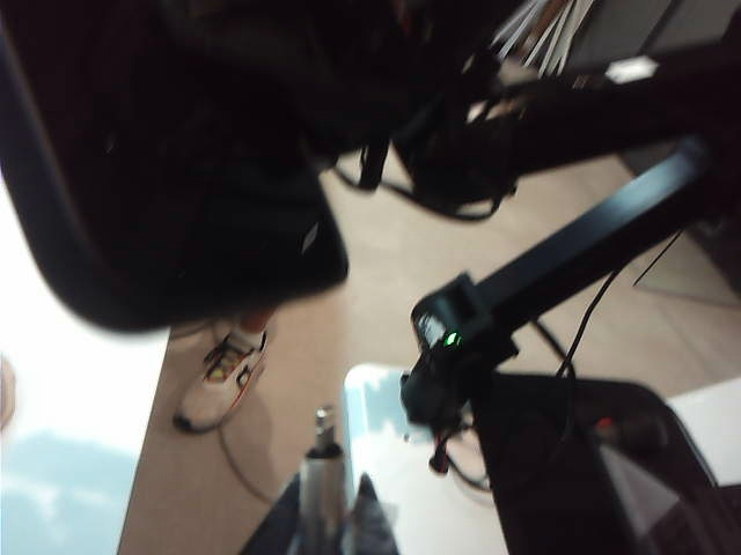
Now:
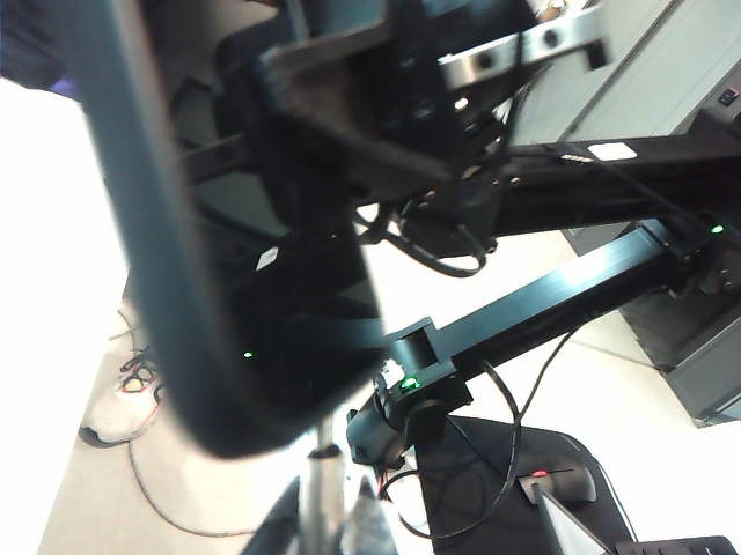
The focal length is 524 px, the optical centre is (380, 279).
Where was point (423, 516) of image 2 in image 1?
[482, 470]
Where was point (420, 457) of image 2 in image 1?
[476, 413]
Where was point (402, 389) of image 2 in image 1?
[444, 345]
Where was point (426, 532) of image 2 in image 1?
[486, 486]
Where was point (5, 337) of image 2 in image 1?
[81, 334]
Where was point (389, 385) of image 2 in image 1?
[432, 343]
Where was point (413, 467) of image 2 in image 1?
[470, 424]
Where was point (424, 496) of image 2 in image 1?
[483, 451]
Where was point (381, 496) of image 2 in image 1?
[438, 453]
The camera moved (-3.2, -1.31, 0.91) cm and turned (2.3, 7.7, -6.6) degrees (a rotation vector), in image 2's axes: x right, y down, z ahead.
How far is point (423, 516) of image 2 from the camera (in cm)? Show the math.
Match in image 1: (482, 470)
Lens distortion: small
Without the rotation = (482, 470) rotated by (-2.3, -7.7, 6.6) degrees = (388, 498)
Disparity in x = 388 - 423 = -35 px
Pixels from centre = 388 - 380 = 8 px
Depth = (focal length × move right - pixels from centre × move ahead) / disparity = (524 × (-3.2) - 8 × 0.91) / (-35) = (-1676.8 - 7.28) / (-35) = -1684.08 / (-35) = 48.1 cm
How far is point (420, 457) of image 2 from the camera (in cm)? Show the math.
Match in image 1: (476, 413)
Lens distortion: small
Without the rotation = (476, 413) rotated by (-2.3, -7.7, 6.6) degrees = (388, 440)
Disparity in x = 388 - 420 = -32 px
Pixels from centre = 388 - 380 = 8 px
Depth = (focal length × move right - pixels from centre × move ahead) / disparity = (524 × (-3.2) - 8 × 0.91) / (-32) = (-1676.8 - 7.28) / (-32) = -1684.08 / (-32) = 52.6 cm
